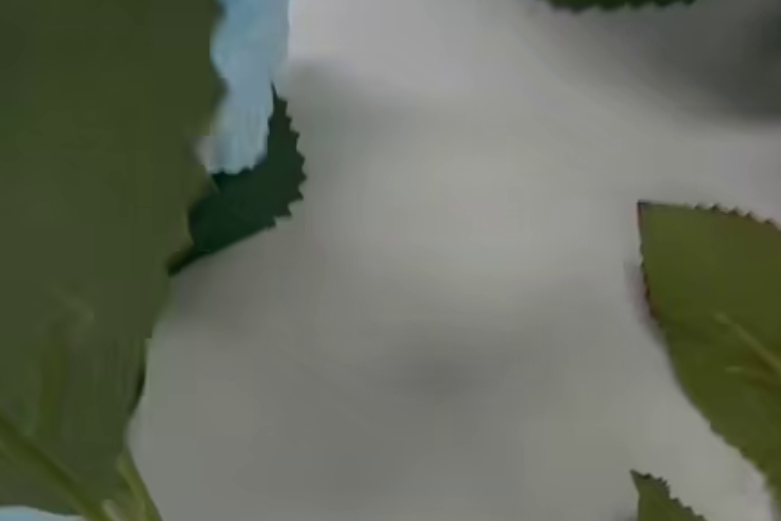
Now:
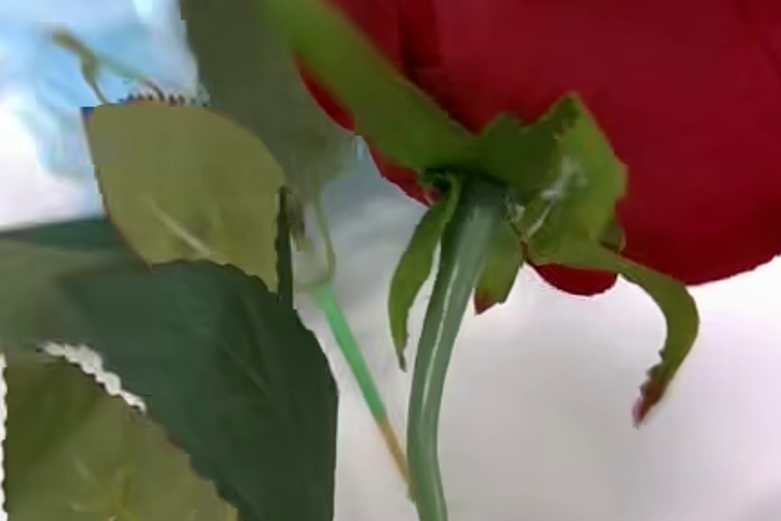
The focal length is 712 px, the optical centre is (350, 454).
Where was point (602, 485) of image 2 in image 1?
out of view
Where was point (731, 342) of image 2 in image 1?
out of view
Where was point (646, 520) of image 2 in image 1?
out of view
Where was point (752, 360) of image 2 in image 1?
out of view
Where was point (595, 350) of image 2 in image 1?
out of view
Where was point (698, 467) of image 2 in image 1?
out of view
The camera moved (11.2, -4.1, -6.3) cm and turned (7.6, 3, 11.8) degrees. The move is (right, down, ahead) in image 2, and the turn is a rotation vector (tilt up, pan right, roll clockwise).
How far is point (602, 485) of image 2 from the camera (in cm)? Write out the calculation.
Match in image 1: out of view, so can't triangulate
Estimated depth ≈ 22.4 cm
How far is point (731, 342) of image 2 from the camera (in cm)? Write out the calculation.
Match in image 1: out of view, so can't triangulate
Estimated depth ≈ 23.9 cm
